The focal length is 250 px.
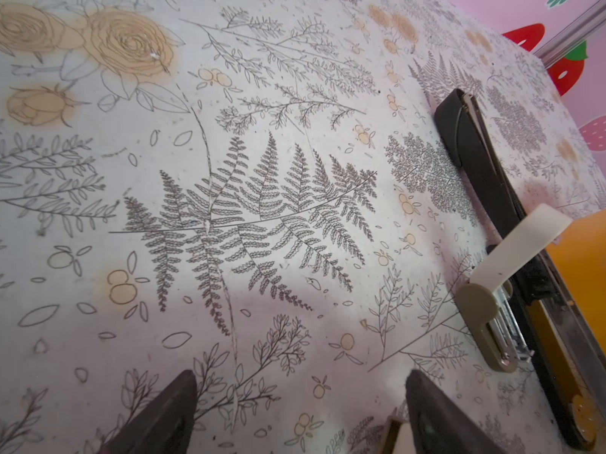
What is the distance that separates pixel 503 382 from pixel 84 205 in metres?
0.267

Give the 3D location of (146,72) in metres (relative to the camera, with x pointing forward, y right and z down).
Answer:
(0.138, -0.083, -0.076)

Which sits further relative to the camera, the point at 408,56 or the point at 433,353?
the point at 408,56

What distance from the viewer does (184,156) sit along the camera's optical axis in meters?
0.131

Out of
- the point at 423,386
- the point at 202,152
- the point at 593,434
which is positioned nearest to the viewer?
the point at 423,386

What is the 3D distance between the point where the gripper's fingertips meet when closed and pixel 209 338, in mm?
44

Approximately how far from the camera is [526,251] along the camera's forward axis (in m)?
0.141

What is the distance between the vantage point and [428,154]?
0.232 metres

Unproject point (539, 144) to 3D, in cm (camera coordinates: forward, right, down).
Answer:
(37.3, 34.3, -11.1)

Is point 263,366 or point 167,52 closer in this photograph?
point 263,366

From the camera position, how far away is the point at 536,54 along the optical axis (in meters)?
0.586

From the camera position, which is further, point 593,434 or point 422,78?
point 422,78

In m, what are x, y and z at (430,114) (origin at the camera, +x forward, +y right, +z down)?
(0.259, 0.128, -0.105)

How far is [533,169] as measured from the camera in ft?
1.087

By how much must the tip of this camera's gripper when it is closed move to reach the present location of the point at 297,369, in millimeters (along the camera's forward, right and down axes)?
(27, -2, 9)

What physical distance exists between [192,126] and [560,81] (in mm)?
811

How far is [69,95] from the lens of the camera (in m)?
0.117

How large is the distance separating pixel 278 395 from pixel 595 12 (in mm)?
844

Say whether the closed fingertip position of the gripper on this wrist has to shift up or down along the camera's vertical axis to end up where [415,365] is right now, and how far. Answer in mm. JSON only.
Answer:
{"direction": "down", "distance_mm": 23}

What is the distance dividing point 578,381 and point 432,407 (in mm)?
212

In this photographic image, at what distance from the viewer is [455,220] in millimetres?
216

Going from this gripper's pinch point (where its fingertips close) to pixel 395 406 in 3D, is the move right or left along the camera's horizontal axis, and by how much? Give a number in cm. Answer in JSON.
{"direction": "right", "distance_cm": 5.0}

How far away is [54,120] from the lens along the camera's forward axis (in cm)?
11.1

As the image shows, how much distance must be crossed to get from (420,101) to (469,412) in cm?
24.9

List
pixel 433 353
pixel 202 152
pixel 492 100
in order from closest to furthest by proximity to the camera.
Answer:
1. pixel 202 152
2. pixel 433 353
3. pixel 492 100

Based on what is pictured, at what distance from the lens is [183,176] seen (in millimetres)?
127

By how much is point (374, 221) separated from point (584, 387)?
0.199 metres
